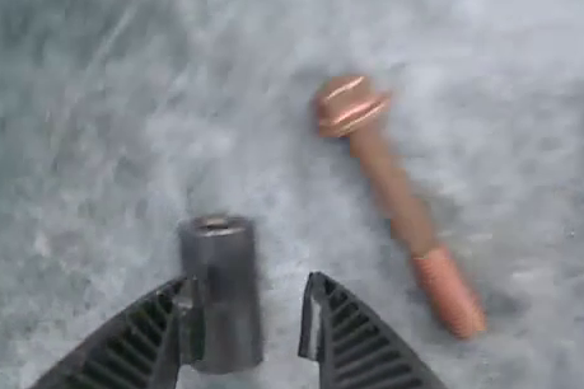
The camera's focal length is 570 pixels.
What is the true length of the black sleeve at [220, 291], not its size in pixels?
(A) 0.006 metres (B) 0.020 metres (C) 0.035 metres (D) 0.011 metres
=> C
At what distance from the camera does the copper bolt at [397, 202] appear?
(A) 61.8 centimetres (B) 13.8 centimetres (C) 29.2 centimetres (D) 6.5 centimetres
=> B
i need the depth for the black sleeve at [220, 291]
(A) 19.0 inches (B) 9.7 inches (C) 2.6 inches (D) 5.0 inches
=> D
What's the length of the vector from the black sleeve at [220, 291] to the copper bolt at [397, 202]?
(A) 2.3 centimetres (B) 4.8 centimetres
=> B
